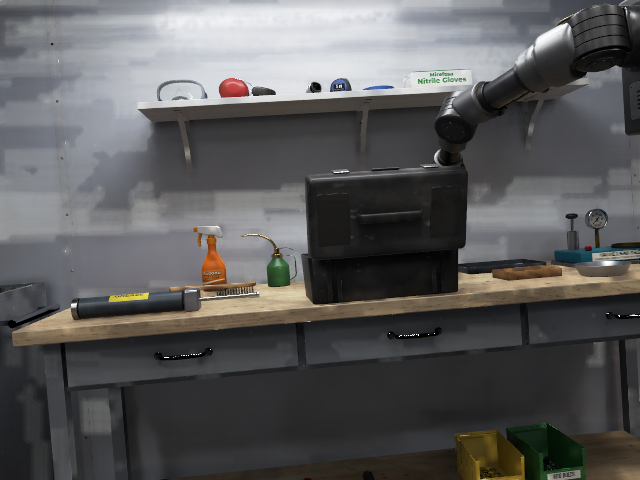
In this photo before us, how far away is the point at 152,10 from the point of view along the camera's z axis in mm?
2120

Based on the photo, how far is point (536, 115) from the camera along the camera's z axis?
2170 mm

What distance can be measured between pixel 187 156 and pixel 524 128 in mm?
1254

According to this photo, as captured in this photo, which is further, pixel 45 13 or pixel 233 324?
pixel 45 13

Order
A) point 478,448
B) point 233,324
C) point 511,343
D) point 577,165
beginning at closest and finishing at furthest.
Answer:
point 233,324, point 511,343, point 478,448, point 577,165

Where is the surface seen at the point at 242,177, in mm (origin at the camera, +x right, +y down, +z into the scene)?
(-281, -227, 2162)

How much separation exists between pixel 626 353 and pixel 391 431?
91.2 centimetres

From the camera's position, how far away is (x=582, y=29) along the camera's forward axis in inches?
43.84

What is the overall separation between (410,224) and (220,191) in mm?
918

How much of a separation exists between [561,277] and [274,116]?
44.09 inches

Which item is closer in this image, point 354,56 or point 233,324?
point 233,324

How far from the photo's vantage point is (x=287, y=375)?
219.5cm

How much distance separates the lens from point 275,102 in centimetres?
193.9

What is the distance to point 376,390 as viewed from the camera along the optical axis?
222.5 centimetres

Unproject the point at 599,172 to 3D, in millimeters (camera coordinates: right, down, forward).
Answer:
(1069, -258, 2278)

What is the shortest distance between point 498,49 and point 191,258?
1378 mm

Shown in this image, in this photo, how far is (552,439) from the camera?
6.551 feet

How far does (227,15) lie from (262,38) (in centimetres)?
14.8

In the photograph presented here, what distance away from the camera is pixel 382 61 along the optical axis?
2.20 meters

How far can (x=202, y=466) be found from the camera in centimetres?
217.6

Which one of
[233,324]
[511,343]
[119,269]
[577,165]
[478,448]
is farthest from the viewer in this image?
[577,165]

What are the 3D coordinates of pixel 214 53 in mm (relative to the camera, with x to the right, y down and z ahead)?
(-379, -671, 2142)
